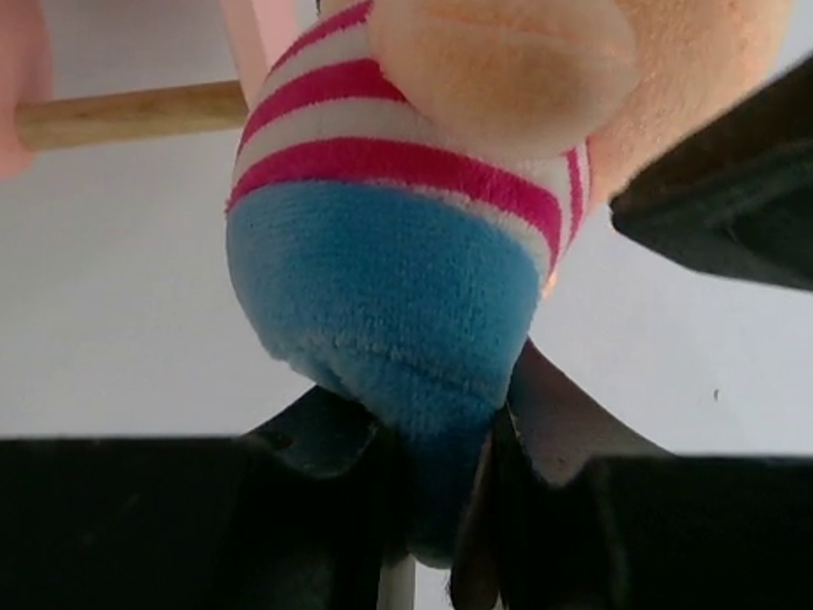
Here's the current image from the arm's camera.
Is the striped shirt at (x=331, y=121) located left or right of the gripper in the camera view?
left

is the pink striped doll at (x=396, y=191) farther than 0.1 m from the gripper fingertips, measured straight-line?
No

